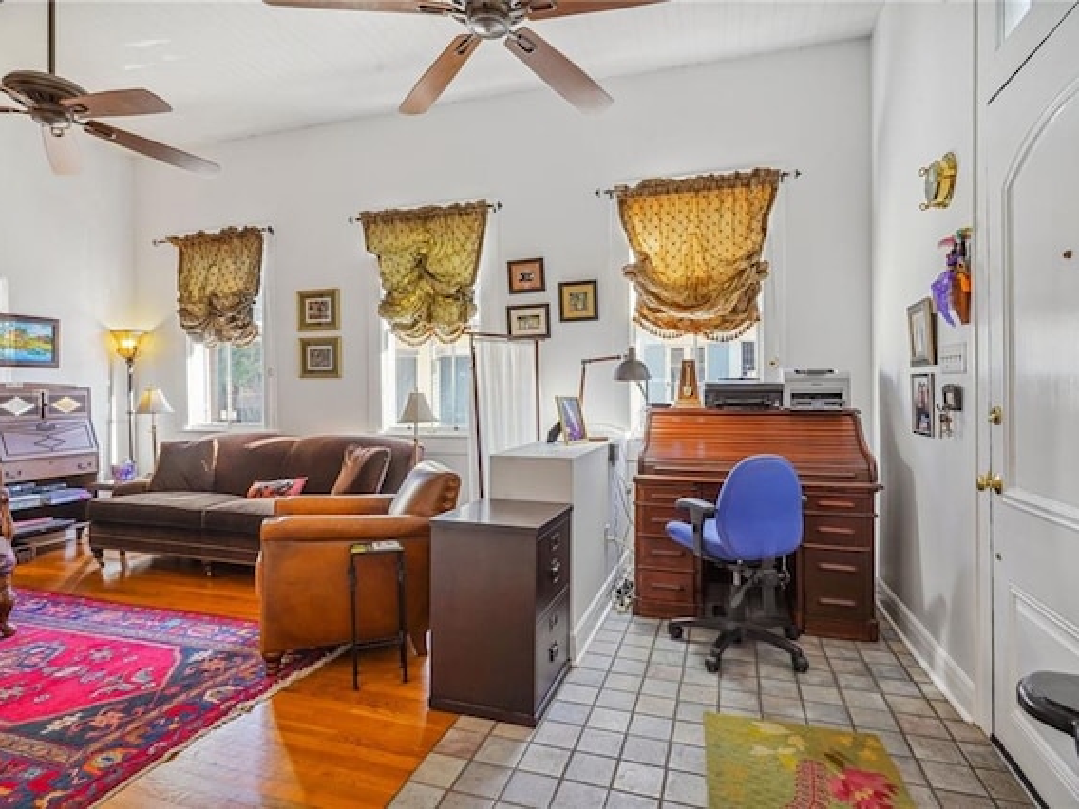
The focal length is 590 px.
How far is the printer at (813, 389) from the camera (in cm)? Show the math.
Edge pixels: (783, 389), (850, 389)
Actual size ≈ 38.5 cm
Size in pixels = 850 - 783 = 67 px
Distance = focal length * actual size / size in pixels = 590 * 38.5 / 67 = 339.0 cm
